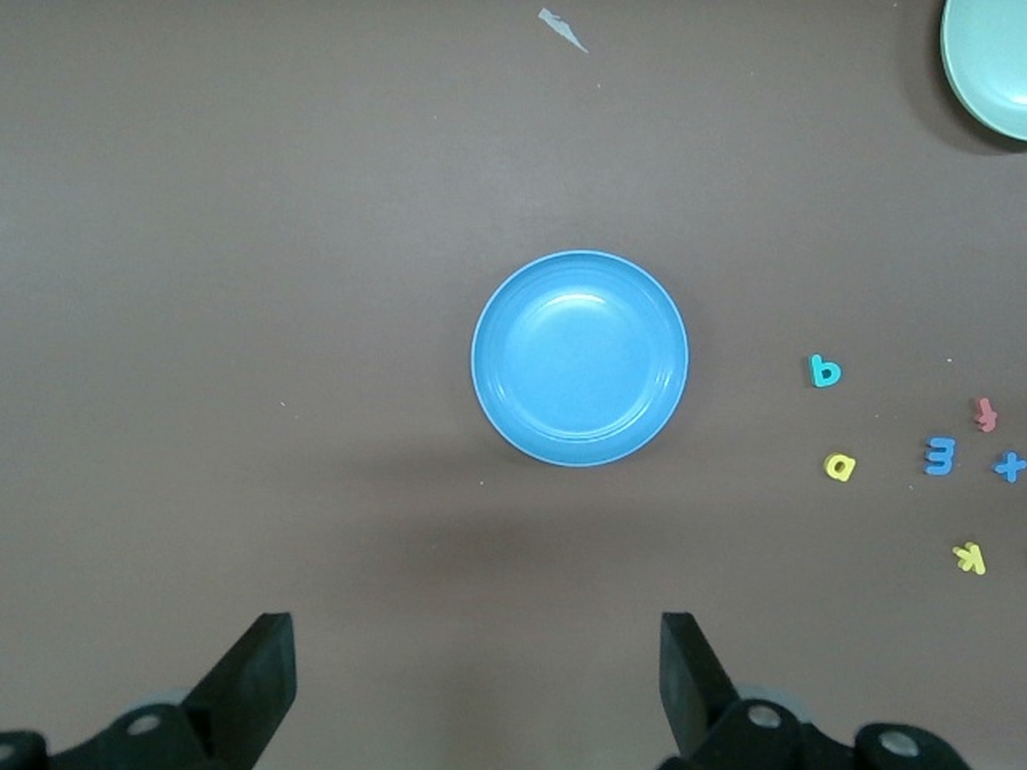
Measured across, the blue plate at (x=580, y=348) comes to 7.7 inches.
